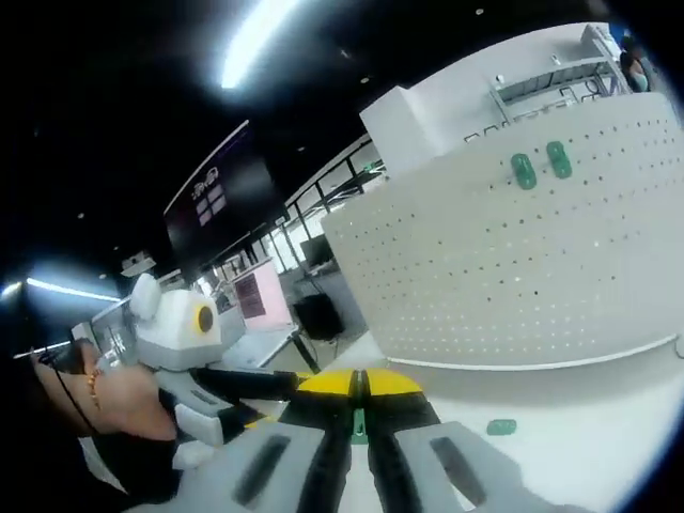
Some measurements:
- Looking at this photo, what's the depth of point <387, 157>?
- 106.1 inches
- depth check: point <329, 391> beyond point <529, 257>? Yes or no?
- no
- For the log: distance between point <451, 93> and point <387, 157>?
- 48.5 inches
